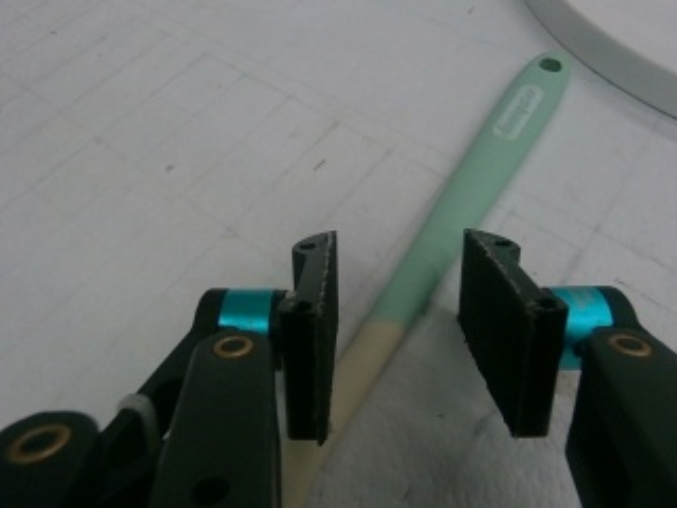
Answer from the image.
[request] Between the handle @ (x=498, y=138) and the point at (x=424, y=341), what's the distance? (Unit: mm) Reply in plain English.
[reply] The direct distance between the handle @ (x=498, y=138) and the point at (x=424, y=341) works out to 65 mm.
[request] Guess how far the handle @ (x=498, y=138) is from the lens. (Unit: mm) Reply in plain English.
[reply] In this image, the depth of the handle @ (x=498, y=138) is roughly 131 mm.
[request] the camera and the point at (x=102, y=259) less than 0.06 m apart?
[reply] Nope
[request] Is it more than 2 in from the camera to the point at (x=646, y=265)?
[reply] Yep
